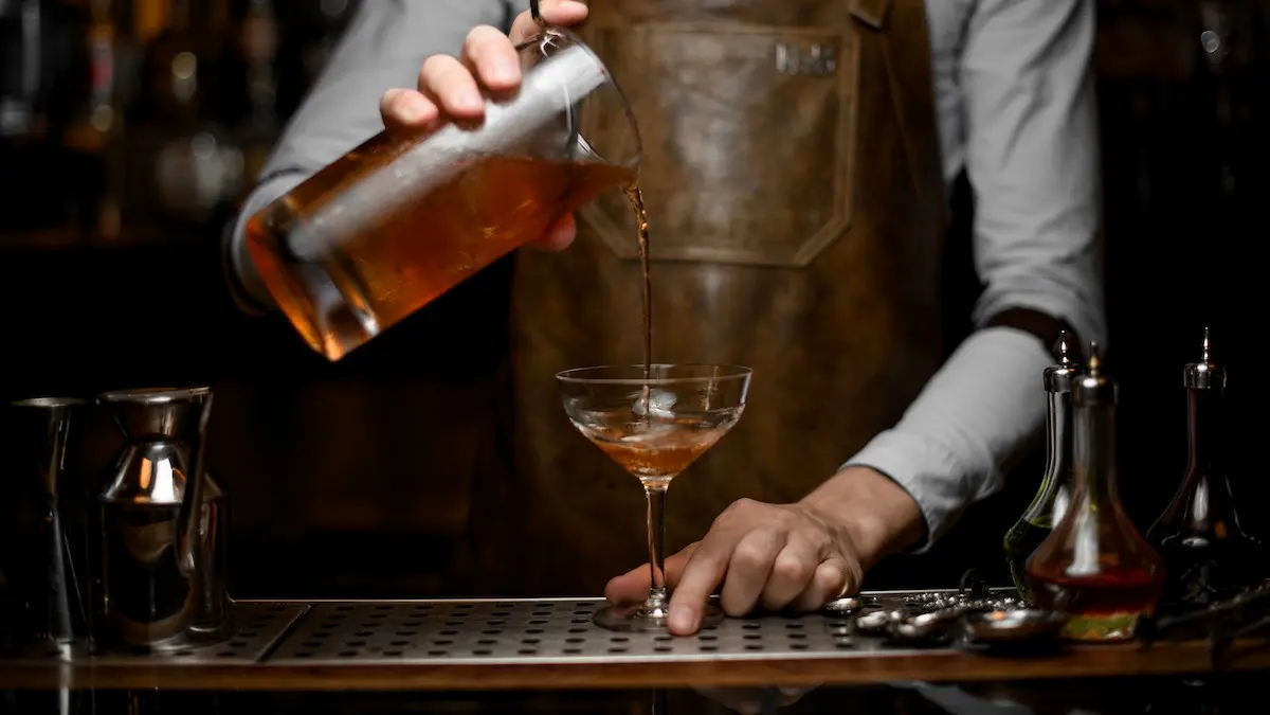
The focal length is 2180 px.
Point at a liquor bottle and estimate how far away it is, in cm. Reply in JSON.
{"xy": [1094, 532], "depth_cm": 125.8}
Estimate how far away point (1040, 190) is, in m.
1.869
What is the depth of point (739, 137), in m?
1.897
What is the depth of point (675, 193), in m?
1.897
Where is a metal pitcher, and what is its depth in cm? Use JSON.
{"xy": [164, 524], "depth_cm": 127.2}
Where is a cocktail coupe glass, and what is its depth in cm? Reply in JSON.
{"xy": [653, 448], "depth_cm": 135.2}
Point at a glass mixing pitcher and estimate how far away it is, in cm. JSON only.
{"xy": [440, 201], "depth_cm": 127.3}
